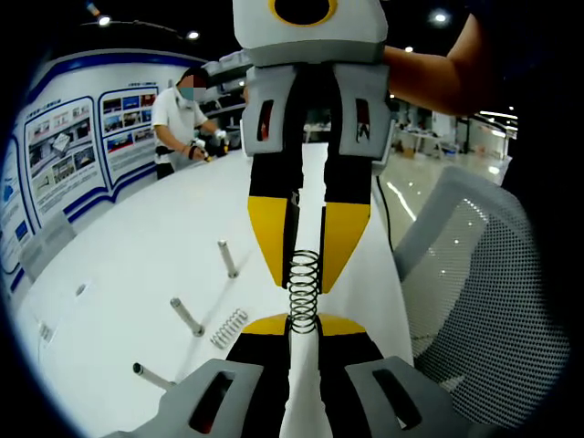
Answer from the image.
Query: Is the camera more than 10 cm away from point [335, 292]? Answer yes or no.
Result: Yes.
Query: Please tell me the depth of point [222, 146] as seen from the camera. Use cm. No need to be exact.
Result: Approx. 138 cm.
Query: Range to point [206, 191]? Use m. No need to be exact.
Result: Approx. 0.63 m.
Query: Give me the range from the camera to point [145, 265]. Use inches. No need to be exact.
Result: Approx. 11 in.
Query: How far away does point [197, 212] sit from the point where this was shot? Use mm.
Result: Approx. 474 mm.
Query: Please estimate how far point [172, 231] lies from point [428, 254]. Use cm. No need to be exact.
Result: Approx. 51 cm.
